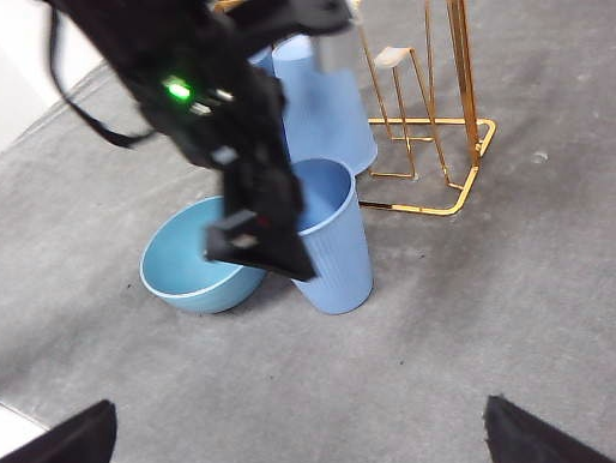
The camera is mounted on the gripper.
Q1. Out of the cup at x=339, y=257 and the bowl at x=189, y=270, which is closer to the end effector? Answer in a sentence.
A1. Relative to the fingertips, the closer of the cup at x=339, y=257 and the bowl at x=189, y=270 is the cup.

